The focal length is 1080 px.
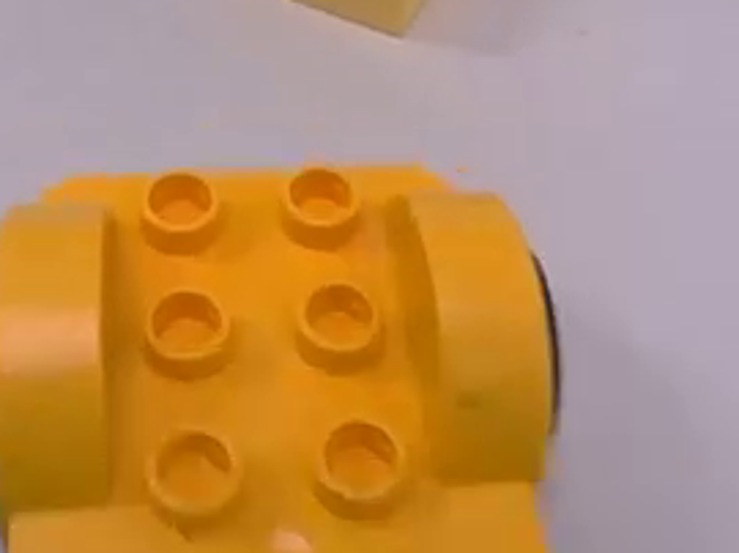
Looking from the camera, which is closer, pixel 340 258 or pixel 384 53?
pixel 340 258

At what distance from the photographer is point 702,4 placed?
0.627 feet

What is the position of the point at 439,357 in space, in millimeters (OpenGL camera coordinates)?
(7, -8, -111)

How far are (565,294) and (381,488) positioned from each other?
0.056 metres

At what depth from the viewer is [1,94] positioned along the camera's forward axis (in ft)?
0.523

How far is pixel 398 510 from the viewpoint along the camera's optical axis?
0.354 ft

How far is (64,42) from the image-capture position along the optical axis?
0.168 metres

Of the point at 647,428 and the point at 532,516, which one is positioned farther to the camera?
the point at 647,428

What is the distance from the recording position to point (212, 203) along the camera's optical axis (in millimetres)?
124

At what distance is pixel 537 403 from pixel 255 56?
8.3cm

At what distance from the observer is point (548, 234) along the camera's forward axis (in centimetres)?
15.7

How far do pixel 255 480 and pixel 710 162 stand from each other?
9.6 cm

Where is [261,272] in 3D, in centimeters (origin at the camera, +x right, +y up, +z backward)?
(-1.2, 0.1, -12.2)

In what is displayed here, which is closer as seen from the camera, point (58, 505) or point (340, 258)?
point (58, 505)

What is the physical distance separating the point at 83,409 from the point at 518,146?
8.7 centimetres

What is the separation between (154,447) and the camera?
10.7cm

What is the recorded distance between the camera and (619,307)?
0.497 feet

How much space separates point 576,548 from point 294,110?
0.248 ft

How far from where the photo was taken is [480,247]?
4.60 inches

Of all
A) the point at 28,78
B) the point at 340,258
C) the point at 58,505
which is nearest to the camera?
the point at 58,505

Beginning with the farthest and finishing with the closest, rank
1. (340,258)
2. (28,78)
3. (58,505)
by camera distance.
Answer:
(28,78)
(340,258)
(58,505)

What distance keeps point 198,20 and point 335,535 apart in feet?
0.324

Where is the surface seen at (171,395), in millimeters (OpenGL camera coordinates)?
(-21, -12, -112)
